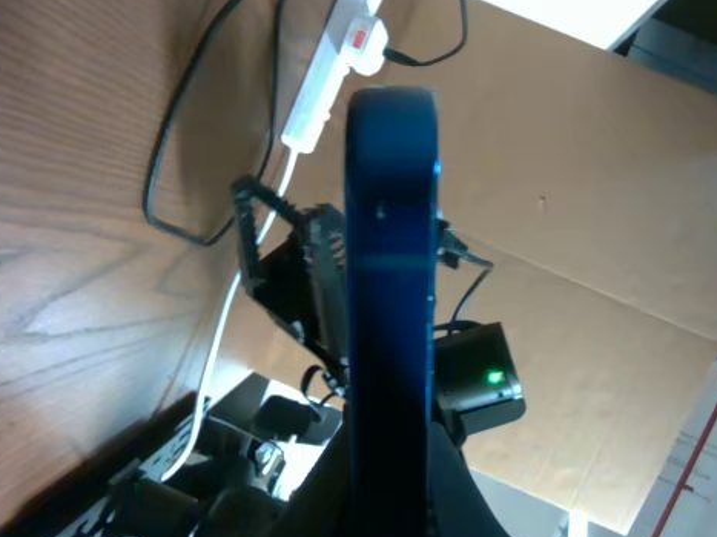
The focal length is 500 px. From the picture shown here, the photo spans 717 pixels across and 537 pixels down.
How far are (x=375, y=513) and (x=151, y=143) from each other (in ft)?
0.982

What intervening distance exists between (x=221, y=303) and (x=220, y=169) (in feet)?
0.687

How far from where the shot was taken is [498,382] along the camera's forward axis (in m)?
0.331

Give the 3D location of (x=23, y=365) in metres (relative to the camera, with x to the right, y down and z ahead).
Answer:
(-0.185, 0.054, 0.289)

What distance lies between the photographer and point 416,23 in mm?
913

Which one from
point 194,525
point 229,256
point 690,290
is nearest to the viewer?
point 194,525

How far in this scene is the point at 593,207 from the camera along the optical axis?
89.3 cm

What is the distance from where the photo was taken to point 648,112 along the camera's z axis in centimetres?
86.5

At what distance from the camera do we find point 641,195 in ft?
2.881

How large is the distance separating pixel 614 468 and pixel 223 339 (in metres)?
0.774

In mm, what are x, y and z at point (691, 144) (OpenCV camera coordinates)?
(606, -225, 857)

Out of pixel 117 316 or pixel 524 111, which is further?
pixel 524 111

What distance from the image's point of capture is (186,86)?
322mm

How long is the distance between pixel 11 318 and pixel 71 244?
0.047 metres

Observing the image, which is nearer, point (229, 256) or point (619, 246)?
point (229, 256)

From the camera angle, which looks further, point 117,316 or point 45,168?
point 117,316

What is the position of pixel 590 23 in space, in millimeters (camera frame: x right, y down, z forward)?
(392, -415, 812)

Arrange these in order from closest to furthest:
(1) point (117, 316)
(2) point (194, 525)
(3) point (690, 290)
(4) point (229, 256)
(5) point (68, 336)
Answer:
(5) point (68, 336)
(1) point (117, 316)
(2) point (194, 525)
(4) point (229, 256)
(3) point (690, 290)

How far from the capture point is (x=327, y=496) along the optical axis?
0.214ft

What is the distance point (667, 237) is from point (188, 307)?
0.832 metres

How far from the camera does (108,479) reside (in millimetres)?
429

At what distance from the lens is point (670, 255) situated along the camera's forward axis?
0.877 m

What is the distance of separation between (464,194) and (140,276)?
2.214ft
